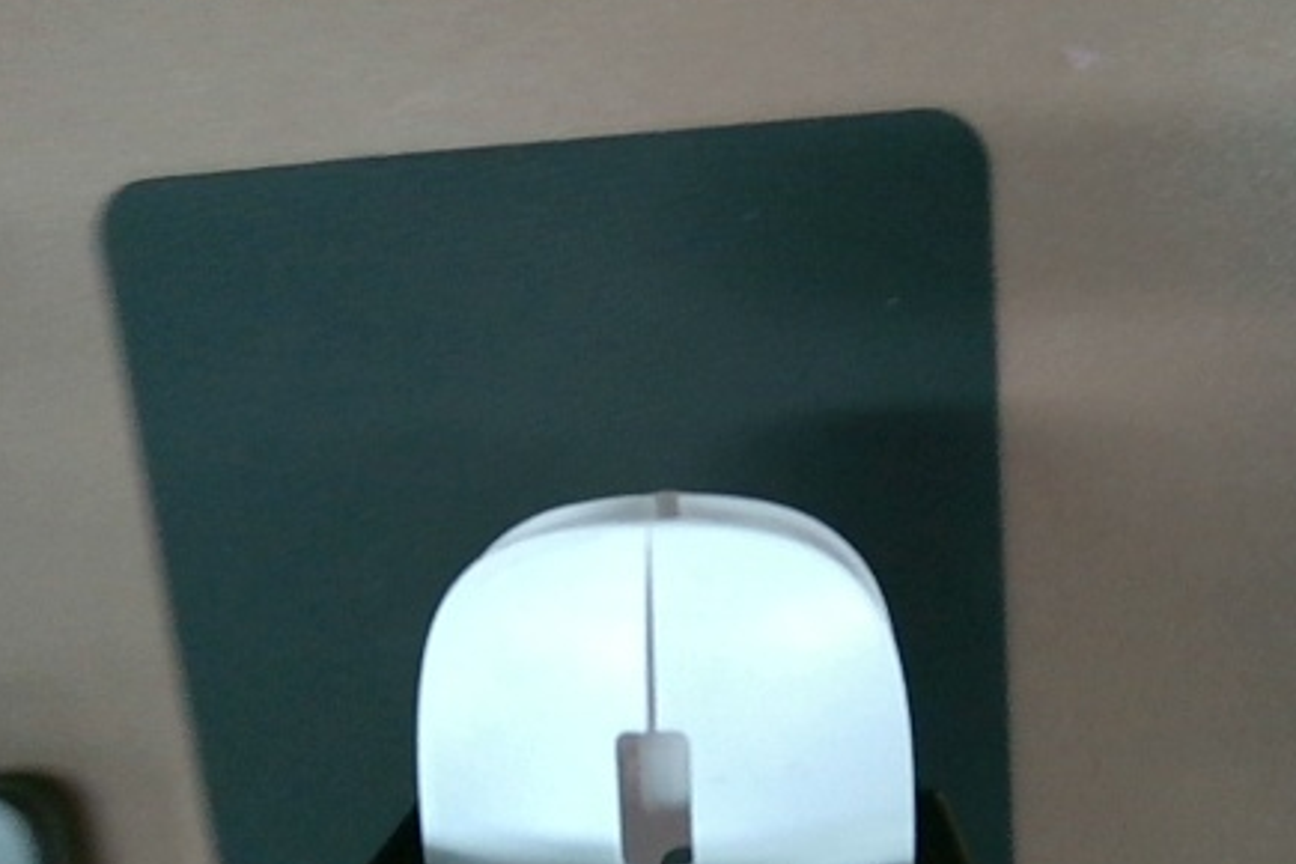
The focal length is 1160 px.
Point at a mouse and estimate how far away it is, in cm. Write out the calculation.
Position in the image: (668, 776)
Endpoints: (421, 819), (913, 819)
Apparent size = 913 - 421 = 492 px
Physical size ~ 5.5 cm
Distance = focal length * physical size / apparent size = 1160 * 5.5 / 492 = 13.0 cm
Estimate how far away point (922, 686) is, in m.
0.217
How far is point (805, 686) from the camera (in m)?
0.124
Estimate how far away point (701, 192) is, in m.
0.201
